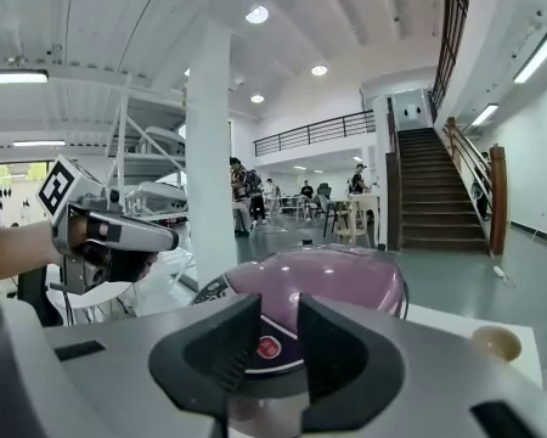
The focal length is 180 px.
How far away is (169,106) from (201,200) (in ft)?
2.718

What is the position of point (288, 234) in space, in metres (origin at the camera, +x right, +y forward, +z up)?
(0.320, 3.872, -0.325)

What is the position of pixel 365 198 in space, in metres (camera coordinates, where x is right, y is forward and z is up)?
(1.293, 2.399, 0.272)

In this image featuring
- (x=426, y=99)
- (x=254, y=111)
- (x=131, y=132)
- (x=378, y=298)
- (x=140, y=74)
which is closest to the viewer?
(x=378, y=298)

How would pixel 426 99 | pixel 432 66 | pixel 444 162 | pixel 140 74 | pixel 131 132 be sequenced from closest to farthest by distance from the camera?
pixel 131 132
pixel 140 74
pixel 444 162
pixel 432 66
pixel 426 99

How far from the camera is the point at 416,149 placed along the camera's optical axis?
366.8 centimetres

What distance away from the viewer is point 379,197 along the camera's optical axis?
2.244 m

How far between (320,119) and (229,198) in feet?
21.766

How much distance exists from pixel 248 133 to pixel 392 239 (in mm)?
7574

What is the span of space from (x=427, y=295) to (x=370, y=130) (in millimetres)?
6226

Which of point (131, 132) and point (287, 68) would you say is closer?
point (131, 132)

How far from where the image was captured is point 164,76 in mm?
1675

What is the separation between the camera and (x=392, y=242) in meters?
2.166

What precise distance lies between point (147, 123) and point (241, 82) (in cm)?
632.4

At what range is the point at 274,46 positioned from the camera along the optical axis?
4663 mm

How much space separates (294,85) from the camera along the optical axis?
21.822 ft

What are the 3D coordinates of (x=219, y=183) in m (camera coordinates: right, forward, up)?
(-0.387, 1.267, 0.252)

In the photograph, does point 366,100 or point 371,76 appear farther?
point 366,100

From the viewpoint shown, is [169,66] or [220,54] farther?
[169,66]

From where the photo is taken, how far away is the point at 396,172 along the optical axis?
2.014 meters

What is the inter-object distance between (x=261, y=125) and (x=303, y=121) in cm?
210.4

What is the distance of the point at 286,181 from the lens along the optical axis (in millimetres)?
7977

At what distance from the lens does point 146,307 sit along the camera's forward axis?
144.5 centimetres
